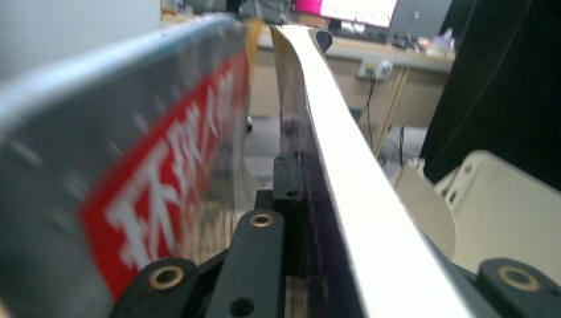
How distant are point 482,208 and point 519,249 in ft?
0.179

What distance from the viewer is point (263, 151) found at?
74.09 inches

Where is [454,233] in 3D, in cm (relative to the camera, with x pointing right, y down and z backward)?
(15.5, 6.7, -25.4)

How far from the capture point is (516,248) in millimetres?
291

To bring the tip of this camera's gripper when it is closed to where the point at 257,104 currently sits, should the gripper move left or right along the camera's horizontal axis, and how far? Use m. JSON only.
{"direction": "left", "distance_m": 0.134}

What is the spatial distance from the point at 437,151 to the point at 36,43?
6.071ft

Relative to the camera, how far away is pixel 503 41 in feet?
3.818

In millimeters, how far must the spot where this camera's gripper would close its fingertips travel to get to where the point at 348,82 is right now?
1500

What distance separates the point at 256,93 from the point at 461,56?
96.0 cm

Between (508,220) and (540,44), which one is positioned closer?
(508,220)

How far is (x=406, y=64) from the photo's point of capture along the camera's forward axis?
4.975ft

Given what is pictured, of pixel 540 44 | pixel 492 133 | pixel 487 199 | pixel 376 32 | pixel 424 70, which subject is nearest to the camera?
pixel 487 199

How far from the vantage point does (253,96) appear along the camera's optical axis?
1466 millimetres

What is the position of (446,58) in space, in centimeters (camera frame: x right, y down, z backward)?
(90.7, -54.8, -156.5)

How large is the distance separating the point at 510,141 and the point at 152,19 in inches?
66.39

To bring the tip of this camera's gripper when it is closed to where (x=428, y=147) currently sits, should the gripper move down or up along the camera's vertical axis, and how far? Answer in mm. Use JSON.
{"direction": "up", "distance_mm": 64}

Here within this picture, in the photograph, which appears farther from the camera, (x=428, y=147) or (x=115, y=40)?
(x=428, y=147)

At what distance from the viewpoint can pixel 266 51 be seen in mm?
1355

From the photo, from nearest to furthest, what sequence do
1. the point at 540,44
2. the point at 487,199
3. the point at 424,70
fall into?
the point at 487,199, the point at 540,44, the point at 424,70

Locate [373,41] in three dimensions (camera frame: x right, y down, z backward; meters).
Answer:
(0.499, -0.632, -1.544)

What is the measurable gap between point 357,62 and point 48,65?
55.46 inches

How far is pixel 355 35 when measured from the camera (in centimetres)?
162.8

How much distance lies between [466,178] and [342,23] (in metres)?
1.620

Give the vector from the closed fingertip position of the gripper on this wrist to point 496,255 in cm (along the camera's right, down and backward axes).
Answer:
(22.5, 9.7, -19.6)

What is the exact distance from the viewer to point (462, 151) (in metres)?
1.389

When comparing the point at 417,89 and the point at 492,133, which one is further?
the point at 417,89

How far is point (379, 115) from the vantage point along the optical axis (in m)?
1.656
